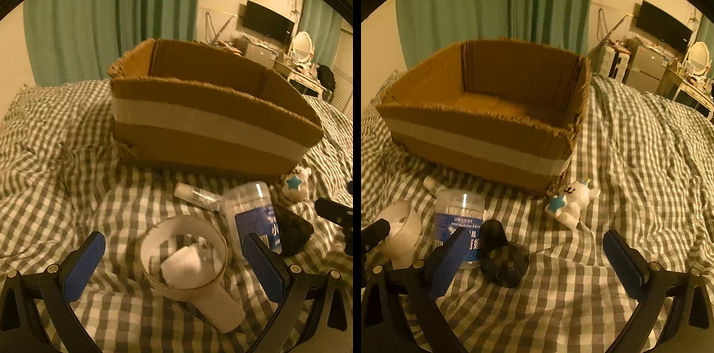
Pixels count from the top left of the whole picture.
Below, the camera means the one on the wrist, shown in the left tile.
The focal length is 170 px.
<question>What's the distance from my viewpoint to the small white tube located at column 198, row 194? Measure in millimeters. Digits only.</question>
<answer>219</answer>
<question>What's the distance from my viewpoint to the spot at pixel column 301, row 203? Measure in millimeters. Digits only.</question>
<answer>221</answer>
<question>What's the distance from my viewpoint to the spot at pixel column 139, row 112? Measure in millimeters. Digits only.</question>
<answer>163</answer>
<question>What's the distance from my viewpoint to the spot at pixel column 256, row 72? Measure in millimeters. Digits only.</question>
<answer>289</answer>
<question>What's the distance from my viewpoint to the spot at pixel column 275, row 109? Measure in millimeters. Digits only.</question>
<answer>141</answer>
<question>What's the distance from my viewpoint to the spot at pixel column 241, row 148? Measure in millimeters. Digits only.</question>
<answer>197</answer>
